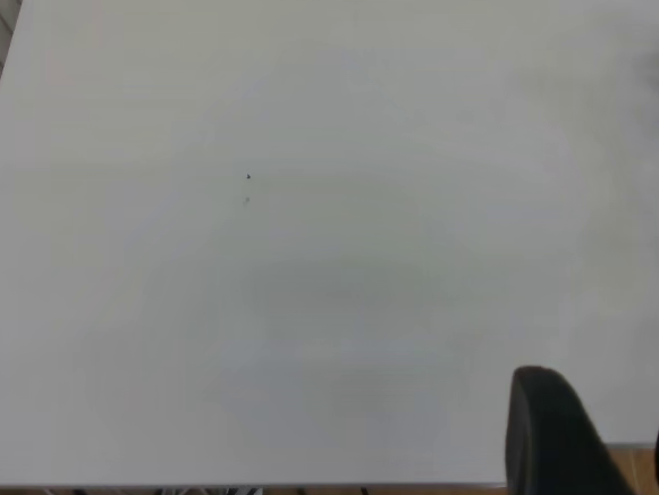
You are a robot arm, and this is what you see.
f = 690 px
> What distance is the spot at (231, 248) from the camera at, in centimeters?
~52.0 cm
> Guess how far the spot at (22, 47) is from the lens. (in centimeters)
~61.8 cm
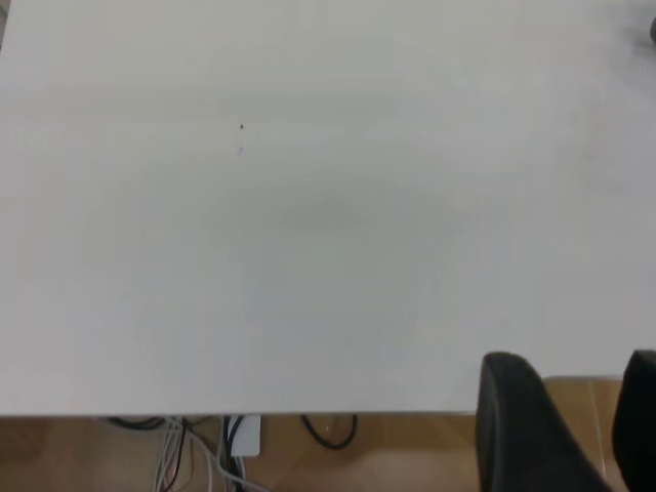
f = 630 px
> What distance is the spot at (398, 107) from the camera at, in centimeters?
~53.1 cm
> Guess how far the spot at (414, 118) is from the lens. (in centimeters)
~52.7 cm
